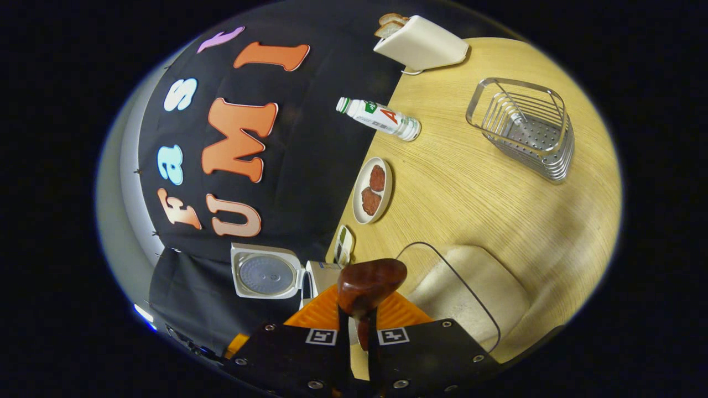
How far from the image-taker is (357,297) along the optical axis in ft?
0.260

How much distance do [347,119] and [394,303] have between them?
2.205 feet

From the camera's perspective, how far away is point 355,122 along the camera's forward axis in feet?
2.035

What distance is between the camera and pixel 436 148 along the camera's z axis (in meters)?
0.312

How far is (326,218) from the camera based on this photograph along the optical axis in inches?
32.99

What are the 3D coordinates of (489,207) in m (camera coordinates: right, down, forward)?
(0.182, 0.006, 0.191)

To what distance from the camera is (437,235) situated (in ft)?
0.910

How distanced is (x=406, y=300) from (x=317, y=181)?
679 millimetres

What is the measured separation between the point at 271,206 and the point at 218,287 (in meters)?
0.846

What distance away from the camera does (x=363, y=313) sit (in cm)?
8.9

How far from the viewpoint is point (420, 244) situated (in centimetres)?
30.9

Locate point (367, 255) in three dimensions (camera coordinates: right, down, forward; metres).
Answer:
(0.037, 0.175, 0.507)

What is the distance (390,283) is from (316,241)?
0.872 metres

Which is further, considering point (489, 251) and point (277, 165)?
point (277, 165)

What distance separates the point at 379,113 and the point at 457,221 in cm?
27.4

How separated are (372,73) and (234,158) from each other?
658mm

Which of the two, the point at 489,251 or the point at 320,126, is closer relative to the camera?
the point at 489,251

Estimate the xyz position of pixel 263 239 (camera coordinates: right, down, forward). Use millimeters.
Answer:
(-465, 206, 799)

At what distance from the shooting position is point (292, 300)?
103.7 centimetres

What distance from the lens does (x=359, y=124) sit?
0.628 m

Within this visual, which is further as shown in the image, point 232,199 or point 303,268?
point 232,199

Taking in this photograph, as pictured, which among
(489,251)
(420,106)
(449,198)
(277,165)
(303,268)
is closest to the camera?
(489,251)

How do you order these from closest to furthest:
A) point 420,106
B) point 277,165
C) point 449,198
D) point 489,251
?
point 489,251, point 449,198, point 420,106, point 277,165
